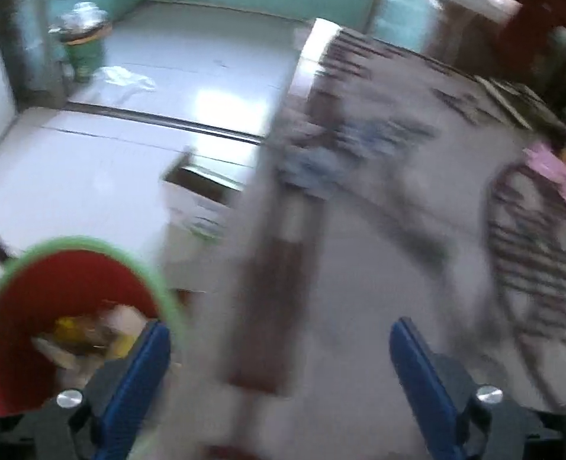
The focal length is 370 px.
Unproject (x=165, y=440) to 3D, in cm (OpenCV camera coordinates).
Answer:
(-7.6, 13.7, 19.9)

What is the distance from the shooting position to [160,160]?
132.1 cm

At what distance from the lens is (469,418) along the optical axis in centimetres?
7.1

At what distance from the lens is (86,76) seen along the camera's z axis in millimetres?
1499

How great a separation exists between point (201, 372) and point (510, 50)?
115.2 cm

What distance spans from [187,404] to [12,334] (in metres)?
0.277

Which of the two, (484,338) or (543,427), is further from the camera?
(484,338)

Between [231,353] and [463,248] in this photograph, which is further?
[463,248]

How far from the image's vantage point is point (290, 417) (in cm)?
21.7

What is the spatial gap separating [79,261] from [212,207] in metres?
0.679

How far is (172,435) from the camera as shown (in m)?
0.200

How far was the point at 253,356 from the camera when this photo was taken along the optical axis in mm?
237

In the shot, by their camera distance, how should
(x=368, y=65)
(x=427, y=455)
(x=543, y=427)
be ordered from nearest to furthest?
(x=543, y=427) < (x=427, y=455) < (x=368, y=65)

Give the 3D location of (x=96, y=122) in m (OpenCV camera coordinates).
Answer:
(-0.817, -0.471, 1.395)

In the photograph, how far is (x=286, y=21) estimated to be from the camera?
89.81 inches

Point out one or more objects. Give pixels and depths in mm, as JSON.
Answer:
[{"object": "table", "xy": [344, 272], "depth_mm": 289}]

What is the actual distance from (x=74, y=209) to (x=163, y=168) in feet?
1.208

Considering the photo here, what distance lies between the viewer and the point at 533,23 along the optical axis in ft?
2.373
